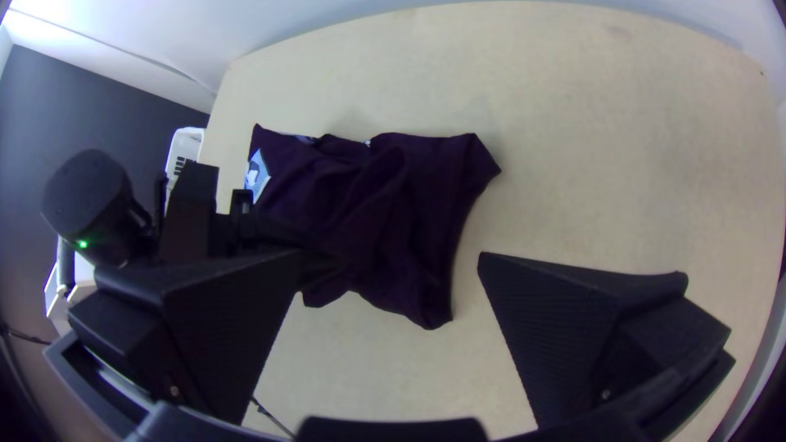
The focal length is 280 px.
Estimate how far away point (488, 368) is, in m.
0.238
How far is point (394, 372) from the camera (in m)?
0.286
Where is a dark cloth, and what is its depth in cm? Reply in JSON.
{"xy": [410, 182], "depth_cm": 28.3}
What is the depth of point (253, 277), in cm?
7.0
